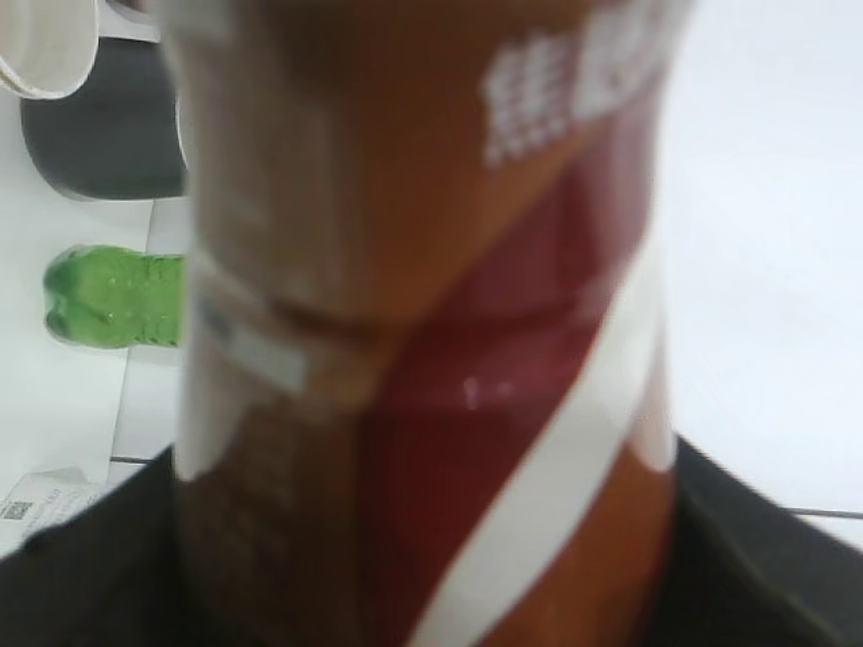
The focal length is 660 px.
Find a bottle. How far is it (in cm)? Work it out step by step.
Position in the image: (115, 297)
Edges: (46, 296), (181, 296)
Size in the image = 181 - 46 = 135 px
True size ≈ 7.5 cm
Depth = focal length * true size / size in the image = 660 * 7.5 / 135 = 36.7 cm
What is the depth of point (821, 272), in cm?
52.2
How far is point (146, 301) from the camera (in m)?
0.370
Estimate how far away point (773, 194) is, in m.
0.523
